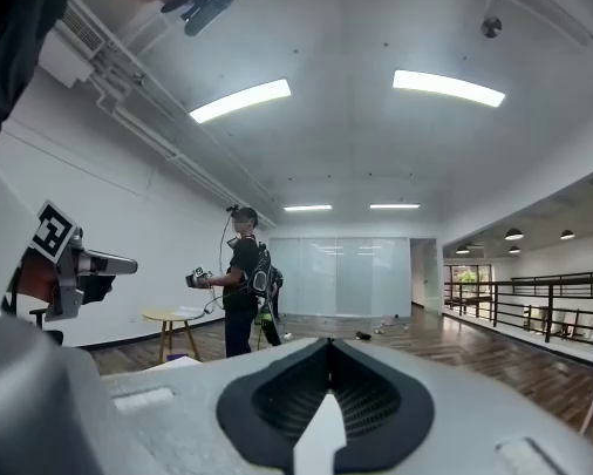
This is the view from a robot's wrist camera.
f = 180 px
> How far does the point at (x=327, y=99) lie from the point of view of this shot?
around 214.1 cm
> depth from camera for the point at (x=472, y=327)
around 202.9 cm
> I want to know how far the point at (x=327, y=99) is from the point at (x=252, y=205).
around 297.1 cm
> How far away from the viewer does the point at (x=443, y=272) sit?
around 365.1 cm
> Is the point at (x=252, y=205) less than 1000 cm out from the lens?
yes
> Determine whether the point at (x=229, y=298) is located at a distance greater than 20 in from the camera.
yes
